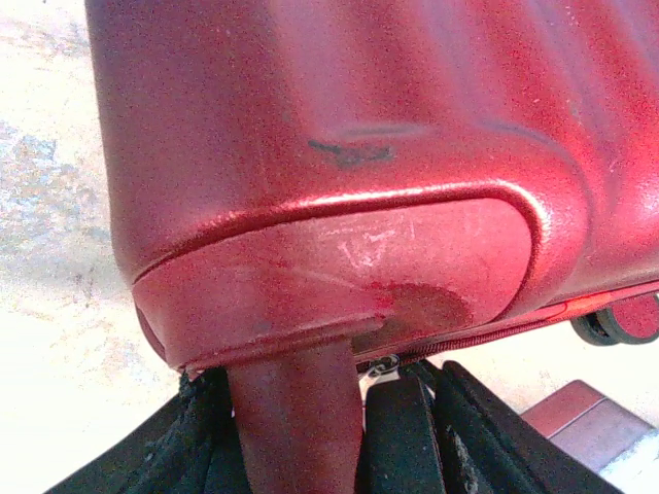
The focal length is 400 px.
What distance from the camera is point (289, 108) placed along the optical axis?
0.076 m

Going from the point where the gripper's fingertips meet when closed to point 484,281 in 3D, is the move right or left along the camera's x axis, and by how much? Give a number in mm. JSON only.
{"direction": "right", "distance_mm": 31}

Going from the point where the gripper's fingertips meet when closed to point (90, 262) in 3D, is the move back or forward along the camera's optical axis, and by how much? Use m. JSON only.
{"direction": "forward", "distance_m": 0.177}

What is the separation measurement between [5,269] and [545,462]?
0.314 meters

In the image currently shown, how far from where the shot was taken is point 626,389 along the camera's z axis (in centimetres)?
36.4

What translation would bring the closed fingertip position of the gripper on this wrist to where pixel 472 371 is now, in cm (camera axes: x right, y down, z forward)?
(11.4, 6.8, 23.1)

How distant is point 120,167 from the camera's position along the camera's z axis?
0.262ft

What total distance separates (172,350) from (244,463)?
2.5cm

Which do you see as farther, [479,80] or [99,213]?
[99,213]

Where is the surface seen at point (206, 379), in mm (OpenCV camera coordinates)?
(-25, 26, 79)

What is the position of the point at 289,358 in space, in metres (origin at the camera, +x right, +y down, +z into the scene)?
(-0.008, 0.020, 0.074)

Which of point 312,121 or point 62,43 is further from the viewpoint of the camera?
point 62,43

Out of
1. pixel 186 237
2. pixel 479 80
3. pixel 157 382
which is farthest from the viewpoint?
pixel 157 382

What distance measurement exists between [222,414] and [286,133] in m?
0.051

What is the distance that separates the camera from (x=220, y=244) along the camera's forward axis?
70 millimetres

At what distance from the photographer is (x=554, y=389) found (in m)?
0.344

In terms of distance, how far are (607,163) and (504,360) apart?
0.275m

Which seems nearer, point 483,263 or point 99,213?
point 483,263

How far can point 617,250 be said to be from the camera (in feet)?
0.352

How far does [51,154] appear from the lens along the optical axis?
0.949ft

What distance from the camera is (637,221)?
105 millimetres

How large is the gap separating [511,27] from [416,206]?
6.7cm

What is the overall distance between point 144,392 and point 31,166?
0.180 m

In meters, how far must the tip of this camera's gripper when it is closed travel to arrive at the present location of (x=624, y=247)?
0.086

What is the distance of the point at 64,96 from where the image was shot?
1.005 feet

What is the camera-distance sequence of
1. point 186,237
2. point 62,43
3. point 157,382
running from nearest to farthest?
point 186,237
point 157,382
point 62,43

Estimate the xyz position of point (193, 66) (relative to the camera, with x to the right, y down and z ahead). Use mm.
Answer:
(-27, -35, 78)
